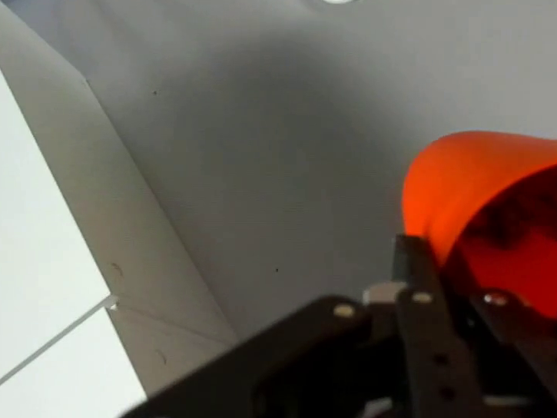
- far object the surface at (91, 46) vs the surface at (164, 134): The surface at (91, 46)
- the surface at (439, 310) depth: 11.9 cm
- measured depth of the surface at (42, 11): 120.0 cm
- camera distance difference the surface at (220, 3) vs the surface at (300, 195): 20.5 cm
